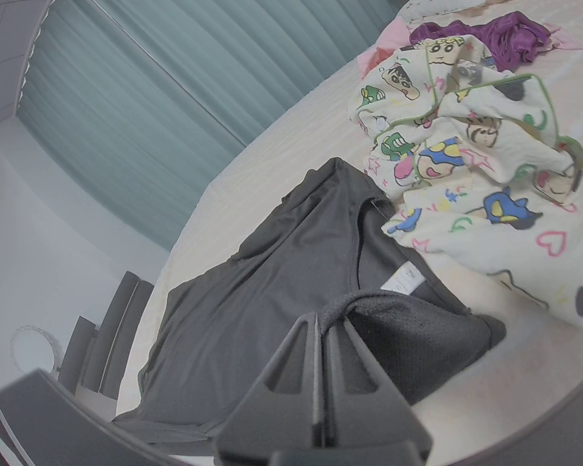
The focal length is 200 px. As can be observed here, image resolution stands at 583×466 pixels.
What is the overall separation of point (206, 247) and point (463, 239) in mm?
578

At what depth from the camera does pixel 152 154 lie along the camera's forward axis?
152.5 centimetres

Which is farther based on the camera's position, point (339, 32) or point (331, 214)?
point (339, 32)

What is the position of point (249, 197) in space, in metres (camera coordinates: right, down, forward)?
(-0.113, -0.092, 0.539)

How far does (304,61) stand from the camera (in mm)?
1111

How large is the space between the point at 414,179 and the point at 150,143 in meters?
1.980

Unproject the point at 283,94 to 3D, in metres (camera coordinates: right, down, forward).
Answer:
(-0.078, -0.982, 1.265)

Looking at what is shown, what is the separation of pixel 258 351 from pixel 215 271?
0.229m

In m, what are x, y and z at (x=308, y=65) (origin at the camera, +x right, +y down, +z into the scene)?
(0.086, -1.145, 1.131)

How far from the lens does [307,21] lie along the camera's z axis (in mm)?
914

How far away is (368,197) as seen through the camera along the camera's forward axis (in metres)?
0.185

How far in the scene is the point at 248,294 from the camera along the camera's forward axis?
28.1 centimetres

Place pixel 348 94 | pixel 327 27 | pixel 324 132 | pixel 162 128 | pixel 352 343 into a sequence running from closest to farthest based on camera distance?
pixel 352 343, pixel 324 132, pixel 348 94, pixel 327 27, pixel 162 128

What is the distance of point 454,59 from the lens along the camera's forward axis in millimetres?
93

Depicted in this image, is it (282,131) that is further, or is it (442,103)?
(282,131)

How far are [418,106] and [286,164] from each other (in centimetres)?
36.4

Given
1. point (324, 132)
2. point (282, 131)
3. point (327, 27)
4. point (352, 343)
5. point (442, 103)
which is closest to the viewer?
point (352, 343)

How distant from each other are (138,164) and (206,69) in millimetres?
1046

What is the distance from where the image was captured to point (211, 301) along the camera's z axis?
34.6cm

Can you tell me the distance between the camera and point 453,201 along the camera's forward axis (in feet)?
0.389

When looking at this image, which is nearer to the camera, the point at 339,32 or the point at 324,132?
the point at 324,132

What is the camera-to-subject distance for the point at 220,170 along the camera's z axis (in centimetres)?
166.2

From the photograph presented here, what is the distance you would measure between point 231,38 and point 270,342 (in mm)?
1639
